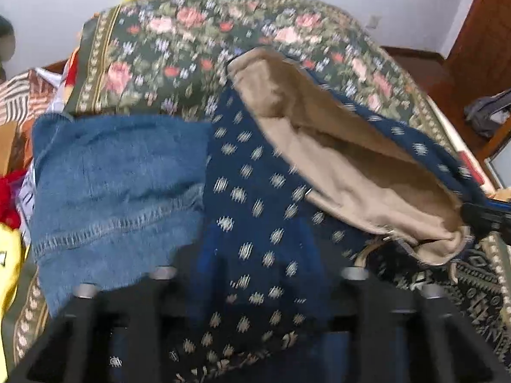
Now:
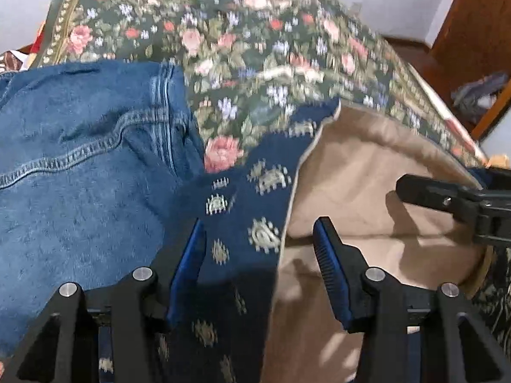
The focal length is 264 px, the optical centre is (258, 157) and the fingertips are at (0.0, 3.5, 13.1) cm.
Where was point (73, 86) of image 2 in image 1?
[132, 145]
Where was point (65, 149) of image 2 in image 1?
[135, 208]
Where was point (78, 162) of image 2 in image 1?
[151, 222]
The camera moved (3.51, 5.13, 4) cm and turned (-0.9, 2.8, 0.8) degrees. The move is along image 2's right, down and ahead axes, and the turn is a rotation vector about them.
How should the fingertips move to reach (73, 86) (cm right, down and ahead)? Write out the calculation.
Match in image 1: (132, 145)
Lens distortion: too large to triangulate
Depth by eye ≈ 19.8 cm
Right of the camera ≈ -17.6 cm
Down from the camera ≈ -6.7 cm
From the fingertips = (right, down, depth) - fingertips = (-17.6, -6.7, 19.8) - (0.0, 3.5, 13.1) = (-17.6, -10.2, 6.7) cm
Between the fingers? no
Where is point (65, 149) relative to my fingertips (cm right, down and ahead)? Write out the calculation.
Match in image 1: (135, 208)
Lens distortion: too large to triangulate
Depth by eye ≈ 16.9 cm
Right of the camera ≈ -15.4 cm
Down from the camera ≈ -0.7 cm
From the fingertips = (right, down, depth) - fingertips = (-15.4, -0.7, 16.9) - (0.0, 3.5, 13.1) = (-15.4, -4.2, 3.8) cm
Between the fingers? no
